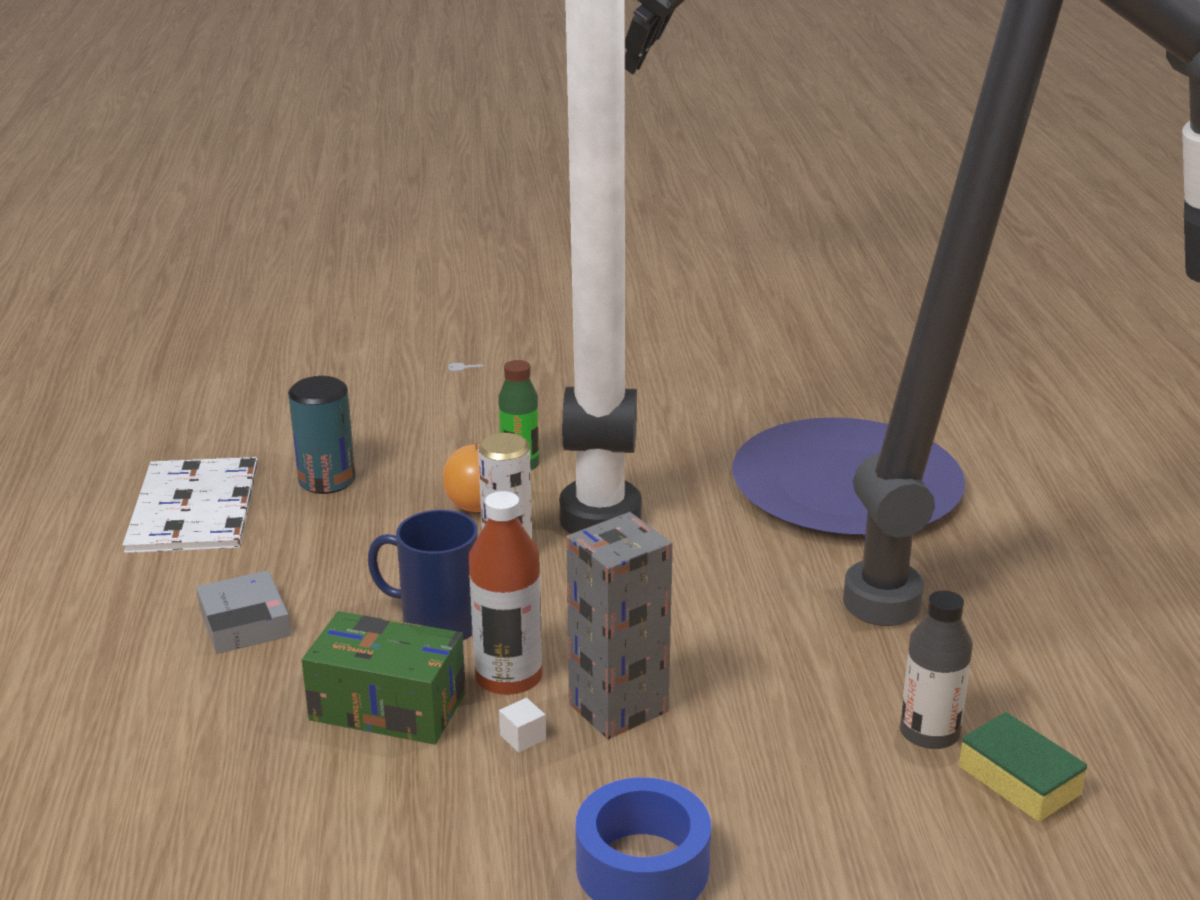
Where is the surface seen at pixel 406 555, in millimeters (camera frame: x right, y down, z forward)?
(-185, 101, 1508)

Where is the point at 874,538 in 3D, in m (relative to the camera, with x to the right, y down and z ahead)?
(0.269, 0.087, 1.546)

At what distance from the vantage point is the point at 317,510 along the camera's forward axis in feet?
5.80

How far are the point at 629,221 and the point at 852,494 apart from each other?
34.97 inches

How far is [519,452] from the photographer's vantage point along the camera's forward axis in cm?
161.2

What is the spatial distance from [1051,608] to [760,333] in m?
0.69

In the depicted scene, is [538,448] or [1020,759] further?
[538,448]

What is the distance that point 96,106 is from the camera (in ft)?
10.07

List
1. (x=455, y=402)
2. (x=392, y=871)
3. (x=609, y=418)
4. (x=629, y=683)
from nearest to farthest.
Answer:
(x=392, y=871) → (x=629, y=683) → (x=609, y=418) → (x=455, y=402)

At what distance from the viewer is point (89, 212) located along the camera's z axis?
2.57 m

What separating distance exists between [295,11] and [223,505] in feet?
7.41

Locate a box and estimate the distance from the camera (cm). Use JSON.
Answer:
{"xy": [384, 677], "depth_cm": 139.4}

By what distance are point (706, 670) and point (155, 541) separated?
2.029 feet

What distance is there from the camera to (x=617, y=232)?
1.53 m

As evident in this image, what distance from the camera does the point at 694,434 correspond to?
75.49 inches

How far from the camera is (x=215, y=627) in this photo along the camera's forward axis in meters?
1.53

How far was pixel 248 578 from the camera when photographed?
62.99 inches

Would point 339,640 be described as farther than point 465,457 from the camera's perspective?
No
